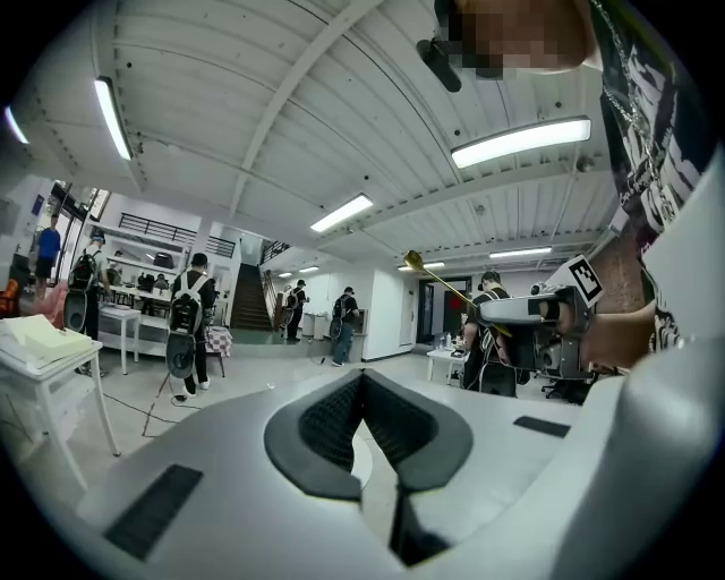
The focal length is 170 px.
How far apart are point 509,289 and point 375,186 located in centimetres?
462.5

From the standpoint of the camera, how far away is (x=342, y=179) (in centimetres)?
202.3

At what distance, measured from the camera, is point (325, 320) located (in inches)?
192.89

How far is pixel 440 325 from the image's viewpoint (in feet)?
20.444

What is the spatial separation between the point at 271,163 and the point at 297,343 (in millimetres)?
3627

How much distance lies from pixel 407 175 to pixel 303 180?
1384 mm

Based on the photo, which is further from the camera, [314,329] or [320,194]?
[314,329]

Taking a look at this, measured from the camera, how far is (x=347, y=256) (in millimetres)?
4794

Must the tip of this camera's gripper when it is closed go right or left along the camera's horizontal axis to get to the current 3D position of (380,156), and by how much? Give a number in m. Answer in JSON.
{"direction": "right", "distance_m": 0.219}

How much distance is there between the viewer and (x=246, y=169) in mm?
1553

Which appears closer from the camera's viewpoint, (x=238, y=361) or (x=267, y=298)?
(x=238, y=361)

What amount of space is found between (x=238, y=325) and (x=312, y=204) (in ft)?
14.461

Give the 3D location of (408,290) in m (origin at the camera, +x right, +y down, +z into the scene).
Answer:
(1.581, 0.099, 5.391)

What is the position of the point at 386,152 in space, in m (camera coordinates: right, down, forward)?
(0.293, -1.451, 1.534)

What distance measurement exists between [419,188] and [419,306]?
14.326ft

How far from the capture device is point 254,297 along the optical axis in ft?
16.954

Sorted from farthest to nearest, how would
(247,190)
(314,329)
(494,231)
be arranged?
(314,329), (494,231), (247,190)

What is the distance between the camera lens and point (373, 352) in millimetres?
4162

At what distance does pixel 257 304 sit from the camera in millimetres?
5162

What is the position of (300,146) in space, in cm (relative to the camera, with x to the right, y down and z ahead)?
(-64.6, -155.3, 150.6)

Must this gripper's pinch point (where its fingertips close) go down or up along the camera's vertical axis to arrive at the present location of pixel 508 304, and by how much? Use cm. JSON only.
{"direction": "up", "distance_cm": 3.3}

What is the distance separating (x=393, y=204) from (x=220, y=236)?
7468 millimetres

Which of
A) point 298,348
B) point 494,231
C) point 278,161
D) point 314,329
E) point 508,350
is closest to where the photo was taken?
point 508,350

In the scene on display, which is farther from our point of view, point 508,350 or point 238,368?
point 238,368

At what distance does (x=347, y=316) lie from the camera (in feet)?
11.942

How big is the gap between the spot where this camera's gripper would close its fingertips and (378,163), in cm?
219.6

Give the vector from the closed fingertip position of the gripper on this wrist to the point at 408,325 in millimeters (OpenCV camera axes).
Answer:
(1582, 1193, 5251)
